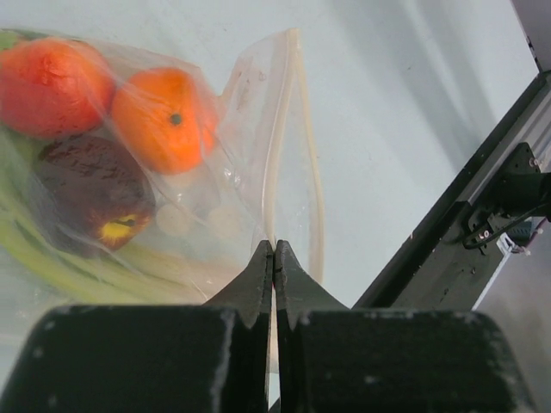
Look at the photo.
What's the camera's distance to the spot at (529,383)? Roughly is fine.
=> About 544 mm.
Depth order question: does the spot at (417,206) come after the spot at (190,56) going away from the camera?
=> Yep.
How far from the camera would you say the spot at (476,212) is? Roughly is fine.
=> Its depth is about 475 mm.
